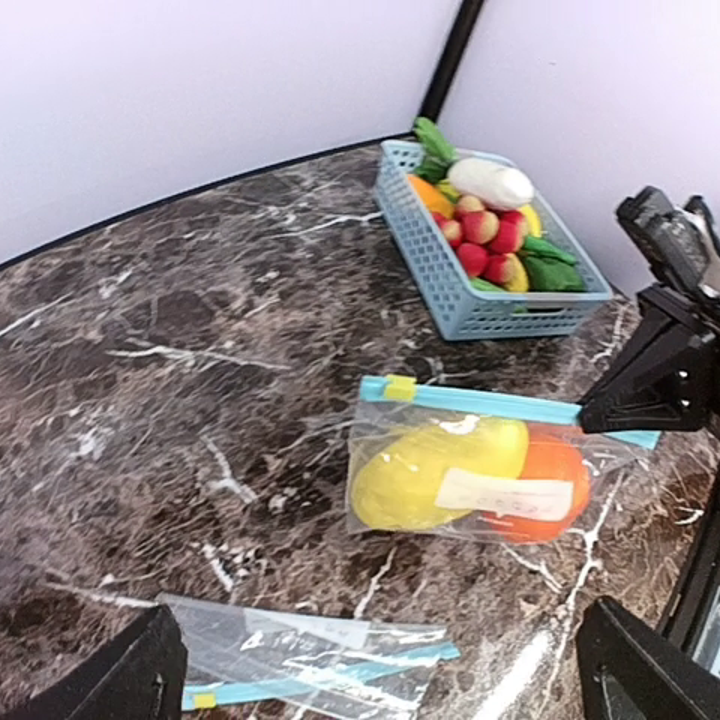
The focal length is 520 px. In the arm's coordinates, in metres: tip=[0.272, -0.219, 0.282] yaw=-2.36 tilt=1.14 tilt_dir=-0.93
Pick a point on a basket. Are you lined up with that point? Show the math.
Basket: pixel (465, 314)
Going straight down, the gripper lands at: (265, 695)
Offset right in the picture ≈ 0.156 m
Offset up in the picture ≈ 0.346 m
Picture right, in the arm's axes = (cos(yaw), sin(yaw)) = (cos(-2.36), sin(-2.36)) = (-0.710, -0.704)
Picture up, in the arm's axes = (-sin(yaw), cos(yaw)) = (0.704, -0.710)
Move = offset right × picture right + offset up × picture up = 0.156 × (-0.710, -0.704) + 0.346 × (0.704, -0.710) = (0.133, -0.355) m
Target = tip + move = (0.272, -0.219) + (0.133, -0.355) = (0.405, -0.574) m
Distance to move = √(0.133² + (-0.355)²) = 0.379 m
Lined up (within 0.02 m)? 0.379 ≥ 0.02, so no
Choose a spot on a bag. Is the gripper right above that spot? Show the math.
Bag: pixel (449, 461)
Going straight down, the gripper lands at: (265, 695)
Offset right in the picture ≈ 0.072 m
Offset up in the picture ≈ 0.112 m
Picture right, in the arm's axes = (cos(yaw), sin(yaw)) = (cos(-2.36), sin(-2.36)) = (-0.710, -0.704)
Picture up, in the arm's axes = (-sin(yaw), cos(yaw)) = (0.704, -0.710)
Move = offset right × picture right + offset up × picture up = 0.072 × (-0.710, -0.704) + 0.112 × (0.704, -0.710) = (0.028, -0.130) m
Target = tip + move = (0.272, -0.219) + (0.028, -0.130) = (0.300, -0.349) m
Distance to move = √(0.028² + (-0.130)²) = 0.133 m
Lined up (within 0.02 m)? 0.133 ≥ 0.02, so no
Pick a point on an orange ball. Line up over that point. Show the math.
Orange ball: pixel (552, 458)
Going straight down, the gripper lands at: (265, 695)
Offset right in the picture ≈ 0.135 m
Offset up in the picture ≈ 0.119 m
Picture right, in the arm's axes = (cos(yaw), sin(yaw)) = (cos(-2.36), sin(-2.36)) = (-0.710, -0.704)
Picture up, in the arm's axes = (-sin(yaw), cos(yaw)) = (0.704, -0.710)
Move = offset right × picture right + offset up × picture up = 0.135 × (-0.710, -0.704) + 0.119 × (0.704, -0.710) = (-0.012, -0.180) m
Target = tip + move = (0.272, -0.219) + (-0.012, -0.180) = (0.260, -0.399) m
Distance to move = √((-0.012)² + (-0.180)²) = 0.180 m
Already lined up (within 0.02 m)? 0.180 ≥ 0.02, so no
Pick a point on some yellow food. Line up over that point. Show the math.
Yellow food: pixel (395, 488)
Going straight down, the gripper lands at: (265, 695)
Offset right in the picture ≈ 0.046 m
Offset up in the picture ≈ 0.100 m
Picture right, in the arm's axes = (cos(yaw), sin(yaw)) = (cos(-2.36), sin(-2.36)) = (-0.710, -0.704)
Picture up, in the arm's axes = (-sin(yaw), cos(yaw)) = (0.704, -0.710)
Move = offset right × picture right + offset up × picture up = 0.046 × (-0.710, -0.704) + 0.100 × (0.704, -0.710) = (0.038, -0.103) m
Target = tip + move = (0.272, -0.219) + (0.038, -0.103) = (0.310, -0.322) m
Distance to move = √(0.038² + (-0.103)²) = 0.110 m
Already lined up (within 0.02 m)? 0.110 ≥ 0.02, so no
